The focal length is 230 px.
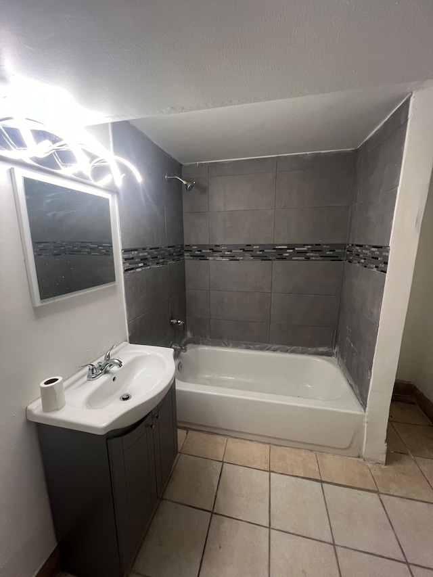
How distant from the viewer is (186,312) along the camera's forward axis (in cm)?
245

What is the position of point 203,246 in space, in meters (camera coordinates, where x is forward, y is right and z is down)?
(2.26, -0.13, -0.42)

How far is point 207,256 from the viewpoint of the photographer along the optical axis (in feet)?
7.45

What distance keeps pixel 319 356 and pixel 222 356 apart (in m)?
0.96

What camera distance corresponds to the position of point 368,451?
1.49 m

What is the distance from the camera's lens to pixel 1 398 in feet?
2.62

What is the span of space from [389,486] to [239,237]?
2.01 metres

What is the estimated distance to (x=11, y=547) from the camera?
84 centimetres

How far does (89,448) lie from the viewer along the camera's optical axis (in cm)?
85

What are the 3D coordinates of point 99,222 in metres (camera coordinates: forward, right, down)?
(1.23, -0.63, -0.36)

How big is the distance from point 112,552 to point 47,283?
44.1 inches

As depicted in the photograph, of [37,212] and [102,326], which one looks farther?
[102,326]

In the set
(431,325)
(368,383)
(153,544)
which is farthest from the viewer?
(431,325)

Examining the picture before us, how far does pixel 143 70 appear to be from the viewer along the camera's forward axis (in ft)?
2.20

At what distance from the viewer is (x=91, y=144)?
1146 mm

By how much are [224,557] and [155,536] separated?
1.13ft

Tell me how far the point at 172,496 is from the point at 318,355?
164cm

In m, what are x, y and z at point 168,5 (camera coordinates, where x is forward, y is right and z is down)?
(0.48, -0.10, -0.60)

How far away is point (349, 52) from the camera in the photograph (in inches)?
23.9

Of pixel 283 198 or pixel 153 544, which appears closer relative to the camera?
pixel 153 544

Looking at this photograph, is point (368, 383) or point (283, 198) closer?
point (368, 383)

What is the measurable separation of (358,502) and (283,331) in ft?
4.13

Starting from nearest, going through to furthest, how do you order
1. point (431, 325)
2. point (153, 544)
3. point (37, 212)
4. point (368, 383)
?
point (37, 212) → point (153, 544) → point (368, 383) → point (431, 325)
